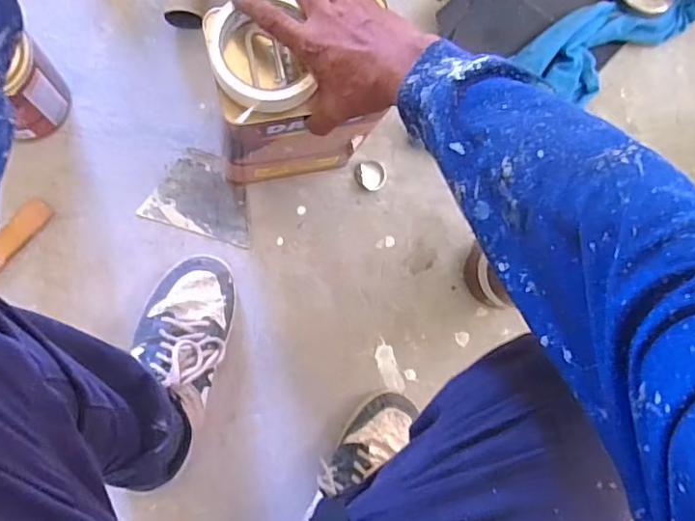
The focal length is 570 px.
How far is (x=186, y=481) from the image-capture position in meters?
0.71

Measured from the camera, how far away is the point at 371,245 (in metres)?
0.77

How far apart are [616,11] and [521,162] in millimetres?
659

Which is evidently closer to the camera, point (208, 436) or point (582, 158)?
point (582, 158)

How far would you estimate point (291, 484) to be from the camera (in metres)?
0.73

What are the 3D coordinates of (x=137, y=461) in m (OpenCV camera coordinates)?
(-0.198, 0.190, 0.528)

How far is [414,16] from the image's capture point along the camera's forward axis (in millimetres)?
805

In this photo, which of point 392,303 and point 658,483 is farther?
point 392,303

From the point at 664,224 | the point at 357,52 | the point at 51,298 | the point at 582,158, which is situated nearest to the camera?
the point at 664,224

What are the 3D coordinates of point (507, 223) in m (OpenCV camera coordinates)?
(0.099, -0.023, 0.356)

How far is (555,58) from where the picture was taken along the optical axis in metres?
0.82

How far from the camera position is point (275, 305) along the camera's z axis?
74.7 cm

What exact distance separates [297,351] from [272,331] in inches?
1.71

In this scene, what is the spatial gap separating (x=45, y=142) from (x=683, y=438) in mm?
739

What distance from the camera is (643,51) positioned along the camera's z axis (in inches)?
34.11

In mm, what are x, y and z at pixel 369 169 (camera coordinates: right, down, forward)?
(29, -124, 770)

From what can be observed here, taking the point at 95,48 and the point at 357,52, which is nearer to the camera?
the point at 357,52

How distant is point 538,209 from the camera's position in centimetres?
32.9

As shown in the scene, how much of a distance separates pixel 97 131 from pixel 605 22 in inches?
28.78

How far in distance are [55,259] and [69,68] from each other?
0.821ft

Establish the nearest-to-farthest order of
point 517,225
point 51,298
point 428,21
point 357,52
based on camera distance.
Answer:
point 517,225 < point 357,52 < point 51,298 < point 428,21

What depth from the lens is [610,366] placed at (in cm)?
27.8

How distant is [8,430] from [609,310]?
307 millimetres
